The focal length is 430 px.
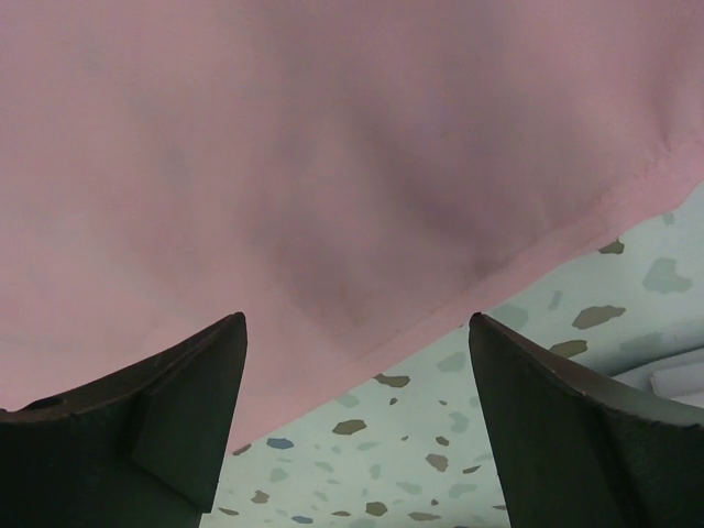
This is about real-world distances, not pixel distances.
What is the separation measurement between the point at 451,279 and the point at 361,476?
16.4cm

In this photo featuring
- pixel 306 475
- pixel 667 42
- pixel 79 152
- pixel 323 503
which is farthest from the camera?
pixel 323 503

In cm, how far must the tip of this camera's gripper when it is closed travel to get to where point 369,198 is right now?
4.4

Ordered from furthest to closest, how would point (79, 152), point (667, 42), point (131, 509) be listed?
point (79, 152), point (667, 42), point (131, 509)

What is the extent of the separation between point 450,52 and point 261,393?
0.591ft

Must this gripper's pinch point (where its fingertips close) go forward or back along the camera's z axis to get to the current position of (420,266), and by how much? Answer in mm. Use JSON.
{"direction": "forward", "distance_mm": 21}

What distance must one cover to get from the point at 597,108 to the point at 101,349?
0.762 feet

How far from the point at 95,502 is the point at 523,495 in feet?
0.286

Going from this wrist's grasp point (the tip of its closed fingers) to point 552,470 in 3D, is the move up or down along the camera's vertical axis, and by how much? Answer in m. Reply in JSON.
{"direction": "down", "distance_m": 0.021}

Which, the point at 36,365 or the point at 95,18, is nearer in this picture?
the point at 95,18

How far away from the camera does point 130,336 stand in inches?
8.02

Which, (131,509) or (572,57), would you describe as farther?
(572,57)

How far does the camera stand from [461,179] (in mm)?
148

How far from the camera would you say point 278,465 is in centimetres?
26.9

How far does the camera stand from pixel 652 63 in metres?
0.123

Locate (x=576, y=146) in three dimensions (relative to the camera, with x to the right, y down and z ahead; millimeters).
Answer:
(70, -40, 139)

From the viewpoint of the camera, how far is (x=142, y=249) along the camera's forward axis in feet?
0.565

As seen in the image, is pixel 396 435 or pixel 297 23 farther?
pixel 396 435

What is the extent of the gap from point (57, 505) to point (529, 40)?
0.481 ft

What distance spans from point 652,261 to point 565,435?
117mm

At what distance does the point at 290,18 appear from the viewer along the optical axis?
12.1 centimetres

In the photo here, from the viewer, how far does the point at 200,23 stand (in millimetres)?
123

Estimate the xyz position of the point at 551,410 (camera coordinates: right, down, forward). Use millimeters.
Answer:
(37, 27, 84)

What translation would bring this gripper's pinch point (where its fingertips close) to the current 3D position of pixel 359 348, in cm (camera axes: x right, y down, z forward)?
(0.1, 1.8, 5.1)

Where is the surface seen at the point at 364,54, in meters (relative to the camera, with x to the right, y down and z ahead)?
(0.001, -0.063, 0.125)

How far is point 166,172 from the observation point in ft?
0.496

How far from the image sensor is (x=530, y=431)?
95mm
